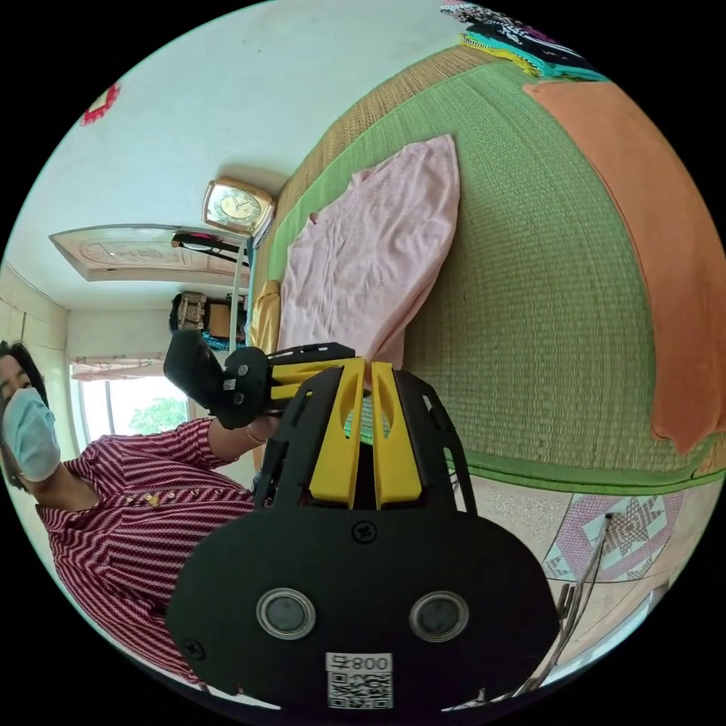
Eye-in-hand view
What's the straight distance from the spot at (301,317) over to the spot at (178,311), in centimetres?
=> 262.1
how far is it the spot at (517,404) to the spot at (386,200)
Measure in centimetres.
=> 48.6
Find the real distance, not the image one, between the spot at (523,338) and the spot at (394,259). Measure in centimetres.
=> 27.0
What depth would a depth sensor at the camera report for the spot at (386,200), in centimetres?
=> 39.5
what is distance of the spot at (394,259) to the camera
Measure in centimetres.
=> 37.7
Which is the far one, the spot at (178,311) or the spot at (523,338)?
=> spot at (178,311)
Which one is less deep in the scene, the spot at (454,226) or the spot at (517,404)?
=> spot at (517,404)
